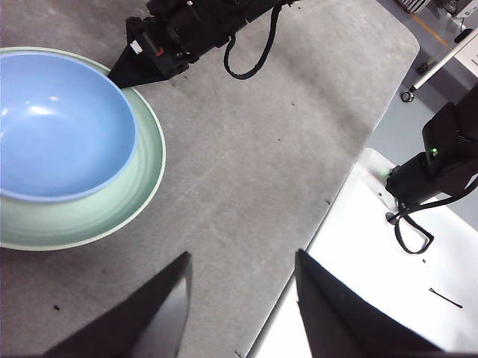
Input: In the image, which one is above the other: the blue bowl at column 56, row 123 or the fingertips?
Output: The blue bowl at column 56, row 123
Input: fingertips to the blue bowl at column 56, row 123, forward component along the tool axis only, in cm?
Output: 20.0
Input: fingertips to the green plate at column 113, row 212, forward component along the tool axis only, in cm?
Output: 15.9
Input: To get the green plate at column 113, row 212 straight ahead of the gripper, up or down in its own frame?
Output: down
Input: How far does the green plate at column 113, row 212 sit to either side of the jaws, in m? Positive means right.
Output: -0.114
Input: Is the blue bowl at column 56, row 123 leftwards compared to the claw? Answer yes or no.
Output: Yes
